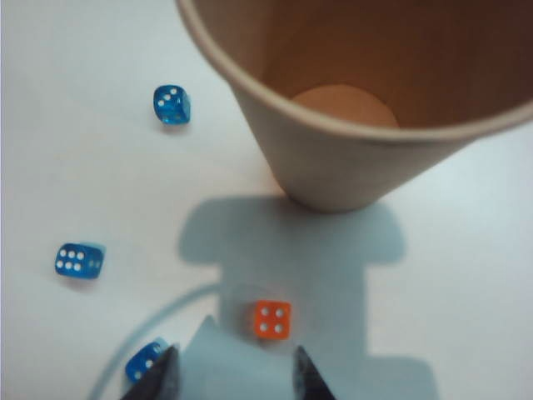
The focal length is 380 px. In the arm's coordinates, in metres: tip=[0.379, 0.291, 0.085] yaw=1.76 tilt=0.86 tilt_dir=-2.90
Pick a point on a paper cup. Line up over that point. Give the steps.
Paper cup: at (350, 109)
Going straight down, the gripper lands at: (253, 338)
Offset right in the picture ≈ 0.036 m
Offset up in the picture ≈ 0.087 m
Picture right, in the arm's axes = (cos(yaw), sin(yaw)) = (cos(1.76), sin(1.76)) = (-0.188, 0.982)
Picture up, in the arm's axes = (-sin(yaw), cos(yaw)) = (-0.982, -0.188)
Move = offset right × picture right + offset up × picture up = 0.036 × (-0.188, 0.982) + 0.087 × (-0.982, -0.188) = (-0.092, 0.019) m
Goal = tip + move = (0.379, 0.291) + (-0.092, 0.019) = (0.287, 0.310) m
Distance to move = √((-0.092)² + 0.019²) = 0.094 m
Lined up before moving (within 0.02 m)? 0.094 ≥ 0.02, so no
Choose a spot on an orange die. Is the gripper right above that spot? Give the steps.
Orange die: at (272, 318)
Going straight down, the gripper lands at: (253, 338)
Offset right in the picture ≈ 0.006 m
Offset up in the picture ≈ 0.007 m
Picture right, in the arm's axes = (cos(yaw), sin(yaw)) = (cos(1.76), sin(1.76)) = (-0.188, 0.982)
Picture up, in the arm's axes = (-sin(yaw), cos(yaw)) = (-0.982, -0.188)
Move = offset right × picture right + offset up × picture up = 0.006 × (-0.188, 0.982) + 0.007 × (-0.982, -0.188) = (-0.008, 0.005) m
Goal = tip + move = (0.379, 0.291) + (-0.008, 0.005) = (0.371, 0.296) m
Distance to move = √((-0.008)² + 0.005²) = 0.009 m
Lined up (within 0.02 m)? 0.009 < 0.02, so yes
